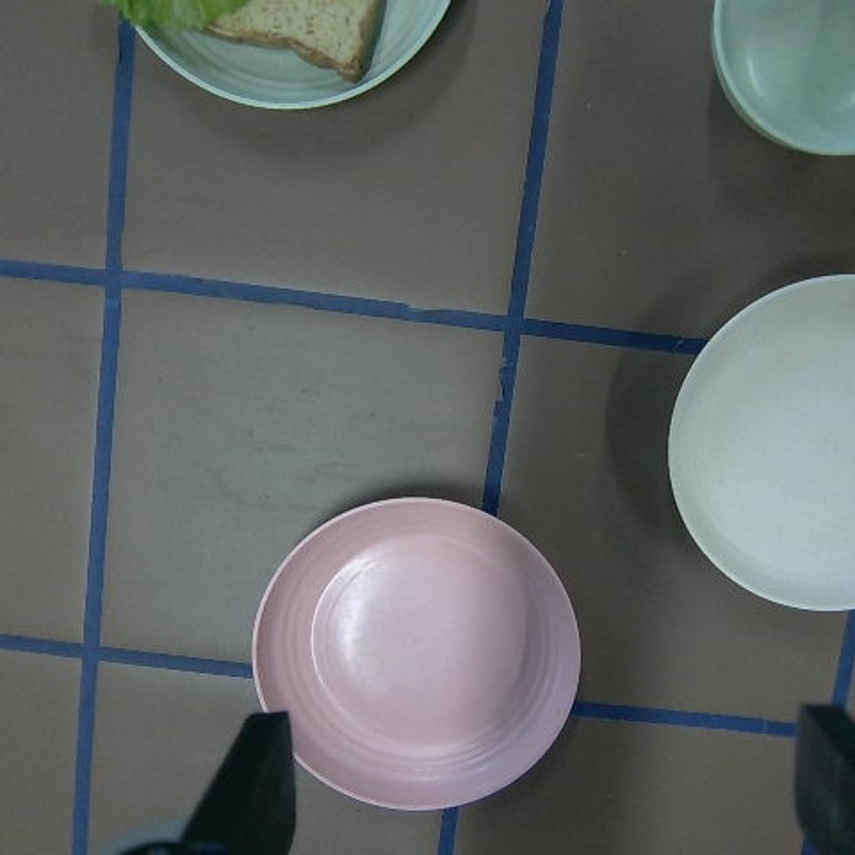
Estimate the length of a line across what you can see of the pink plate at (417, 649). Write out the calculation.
True span ~ 20.3 cm
Opposite edges: (333, 519), (504, 788)
Span in the image = sqrt((504 - 333)**2 + (788 - 519)**2) = 319 px
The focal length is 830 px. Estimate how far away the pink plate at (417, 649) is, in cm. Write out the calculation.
Depth = focal length * true span / span in the image = 830 * 20.3 / 319 = 52.8 cm
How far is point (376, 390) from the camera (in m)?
0.510
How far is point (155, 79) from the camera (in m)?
0.481
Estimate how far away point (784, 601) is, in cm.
50.4
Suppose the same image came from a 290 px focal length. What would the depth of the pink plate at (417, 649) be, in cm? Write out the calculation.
Depth = focal length * true span / span in the image = 290 * 20.3 / 319 = 18.5 cm
